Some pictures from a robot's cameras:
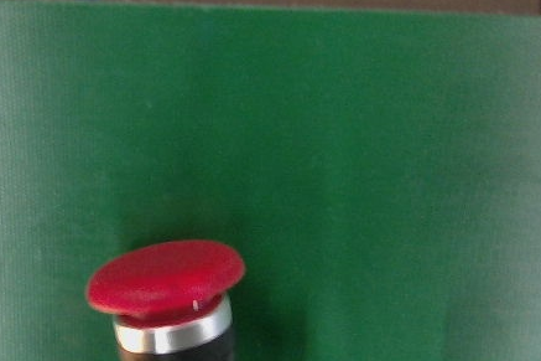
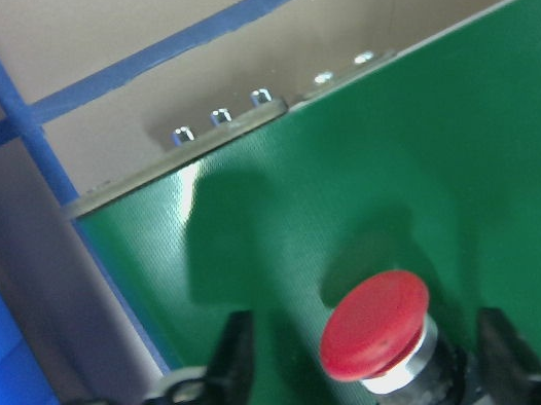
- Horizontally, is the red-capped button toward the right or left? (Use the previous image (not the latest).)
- left
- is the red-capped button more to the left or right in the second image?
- right
